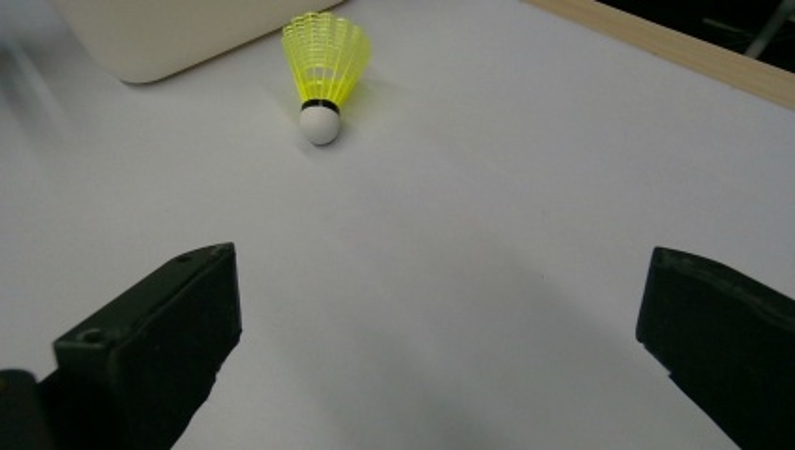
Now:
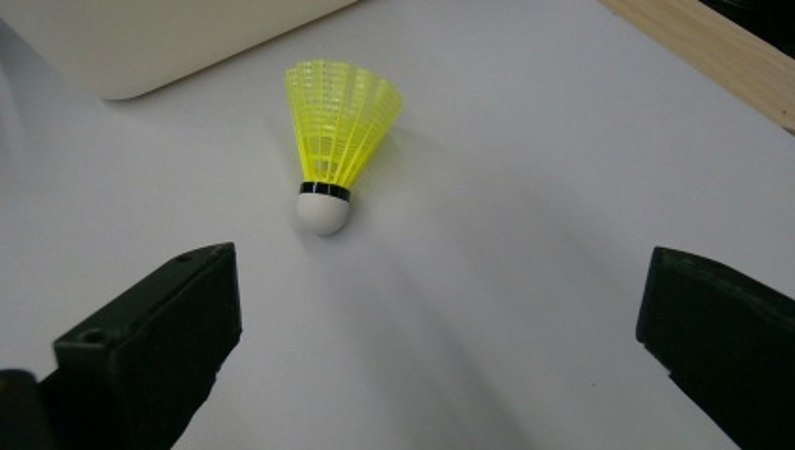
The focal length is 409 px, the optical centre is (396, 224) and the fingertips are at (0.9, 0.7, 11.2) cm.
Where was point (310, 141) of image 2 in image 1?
[306, 72]
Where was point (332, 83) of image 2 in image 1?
[320, 28]
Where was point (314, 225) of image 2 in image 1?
[313, 132]
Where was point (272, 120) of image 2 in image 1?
[271, 85]
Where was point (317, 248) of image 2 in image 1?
[317, 156]
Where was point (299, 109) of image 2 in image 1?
[295, 52]
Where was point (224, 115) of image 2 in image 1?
[230, 86]
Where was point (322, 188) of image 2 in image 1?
[318, 103]
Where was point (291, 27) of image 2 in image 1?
[280, 24]
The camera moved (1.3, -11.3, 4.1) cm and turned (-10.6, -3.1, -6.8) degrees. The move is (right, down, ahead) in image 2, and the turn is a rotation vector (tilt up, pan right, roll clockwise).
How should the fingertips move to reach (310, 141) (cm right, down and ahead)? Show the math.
Same point in image 1: (306, 72)
Lens distortion: small
Corrected for the turn = (306, 72) rotated by (10.6, 3.1, 6.8) degrees = (346, -29)
Shift in y = -29 − 141 = -170 px
Pixels from centre = -29 − 224 = -253 px
Depth = (focal length × move down − pixels from centre × move ahead) / shift = (409 × (-11.3) − (-253) × 4.1) / (-170) = (-4621.7 − (-1037.3)) / (-170) = -3584.4 / (-170) = 21.1 cm
Right of the camera = (x − centre x) × depth / focal length = (310 − 396) × 21.1 / 409 = -4.4 cm
Down from the camera = (y − centre y) × depth / focal length = (141 − 224) × 21.1 / 409 = -4.3 cm
Offset = (right, down, depth) − fingertips = (-4.4, -4.3, 21.1) − (0.9, 0.7, 11.2) = (-5.3, -5.0, 9.9) cm
Between the fingers? no
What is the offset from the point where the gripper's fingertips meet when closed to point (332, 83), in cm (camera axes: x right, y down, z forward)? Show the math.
Same point in image 1: (320, 28)
Lens distortion: small
Corrected for the turn = (320, 28) rotated by (10.6, 3.1, 6.8) degrees = (366, -81)
Shift in y = -81 − 83 = -164 px
Pixels from centre = -81 − 224 = -305 px
Depth = (focal length × move down − pixels from centre × move ahead) / shift = (409 × (-11.3) − (-305) × 4.1) / (-164) = (-4621.7 − (-1250.5)) / (-164) = -3371.2 / (-164) = 20.6 cm
Right of the camera = (x − centre x) × depth / focal length = (332 − 396) × 20.6 / 409 = -3.2 cm
Down from the camera = (y − centre y) × depth / focal length = (83 − 224) × 20.6 / 409 = -7.1 cm
Offset = (right, down, depth) − fingertips = (-3.2, -7.1, 20.6) − (0.9, 0.7, 11.2) = (-4.1, -7.8, 9.4) cm
Between the fingers? no
